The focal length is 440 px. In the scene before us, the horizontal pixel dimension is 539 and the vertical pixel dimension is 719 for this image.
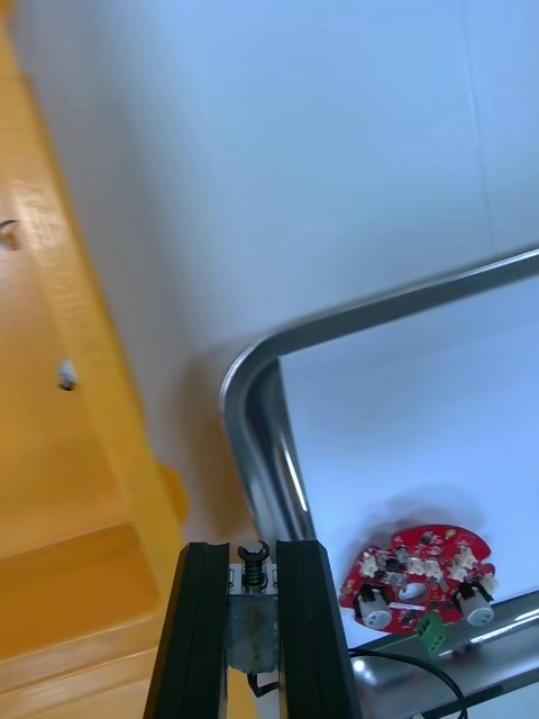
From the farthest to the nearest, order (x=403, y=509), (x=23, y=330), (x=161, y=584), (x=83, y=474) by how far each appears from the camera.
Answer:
(x=403, y=509), (x=83, y=474), (x=23, y=330), (x=161, y=584)

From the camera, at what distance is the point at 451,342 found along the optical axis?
0.777 feet

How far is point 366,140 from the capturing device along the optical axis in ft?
0.693

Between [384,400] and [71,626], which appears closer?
[71,626]

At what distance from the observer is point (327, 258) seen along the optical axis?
0.728 feet

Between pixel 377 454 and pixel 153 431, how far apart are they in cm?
12.4

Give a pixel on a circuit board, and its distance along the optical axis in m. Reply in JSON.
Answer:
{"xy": [422, 571], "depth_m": 0.253}

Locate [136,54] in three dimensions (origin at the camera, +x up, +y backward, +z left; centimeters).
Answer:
(13.0, -19.2, 5.4)

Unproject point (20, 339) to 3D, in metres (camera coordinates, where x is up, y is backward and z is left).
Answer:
(0.004, -0.211, 0.115)

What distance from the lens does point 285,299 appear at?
0.224 metres

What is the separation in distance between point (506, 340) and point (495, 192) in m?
0.079

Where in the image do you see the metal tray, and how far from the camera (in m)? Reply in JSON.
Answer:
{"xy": [393, 307], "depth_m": 0.199}

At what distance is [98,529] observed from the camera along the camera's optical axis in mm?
239

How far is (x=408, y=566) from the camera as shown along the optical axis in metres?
0.250

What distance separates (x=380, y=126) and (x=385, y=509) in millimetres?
206

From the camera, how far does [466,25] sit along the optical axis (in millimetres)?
205

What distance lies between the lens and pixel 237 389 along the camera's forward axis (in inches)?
7.84

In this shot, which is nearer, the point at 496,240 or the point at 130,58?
the point at 130,58

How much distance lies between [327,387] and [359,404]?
22mm
